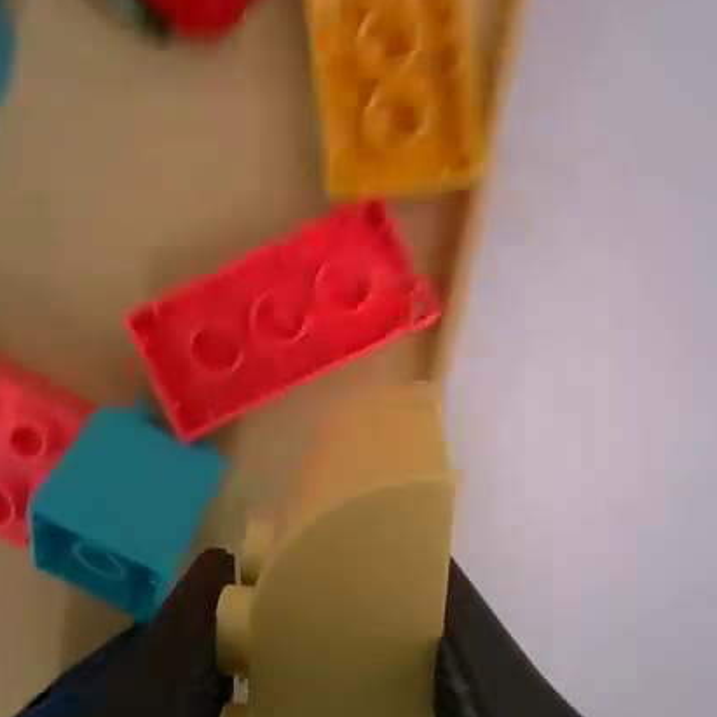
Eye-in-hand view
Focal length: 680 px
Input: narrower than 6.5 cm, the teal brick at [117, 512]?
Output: Yes
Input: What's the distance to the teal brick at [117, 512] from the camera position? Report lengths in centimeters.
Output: 13.9
